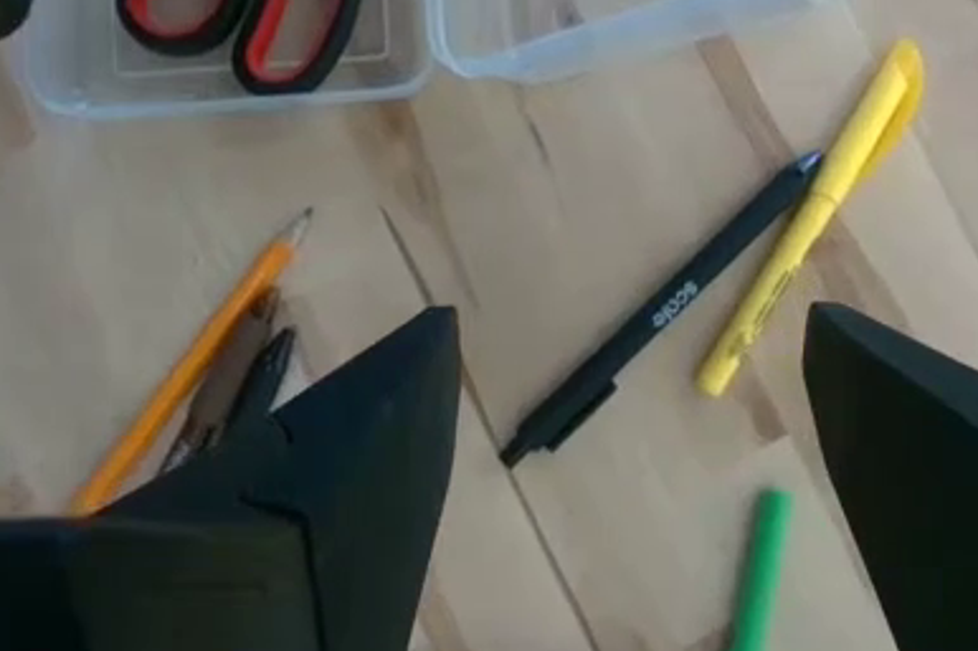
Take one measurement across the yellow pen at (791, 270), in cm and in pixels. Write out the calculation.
Real size ≈ 13.8 cm
Edge pixels: (718, 396), (919, 51)
Size in pixels = √((919 - 718)² + (396 - 51)²) = 399 px
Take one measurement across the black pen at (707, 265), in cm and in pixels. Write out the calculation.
Real size ≈ 14.6 cm
Edge pixels: (509, 464), (820, 153)
Size in pixels = √((820 - 509)² + (464 - 153)²) = 440 px
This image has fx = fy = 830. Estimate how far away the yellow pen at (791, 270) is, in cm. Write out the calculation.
Distance from the camera = focal length · real size / size in pixels = 830 · 13.8 / 399 = 28.7 cm
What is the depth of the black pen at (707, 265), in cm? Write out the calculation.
Distance from the camera = focal length · real size / size in pixels = 830 · 14.6 / 440 = 27.5 cm
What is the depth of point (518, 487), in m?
0.26
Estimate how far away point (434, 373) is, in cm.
8.8
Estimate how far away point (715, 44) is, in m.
0.28
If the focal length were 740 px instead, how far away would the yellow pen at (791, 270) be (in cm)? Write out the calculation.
Distance from the camera = focal length · real size / size in pixels = 740 · 13.8 / 399 = 25.6 cm
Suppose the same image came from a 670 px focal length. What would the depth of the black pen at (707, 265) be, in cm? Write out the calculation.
Distance from the camera = focal length · real size / size in pixels = 670 · 14.6 / 440 = 22.2 cm
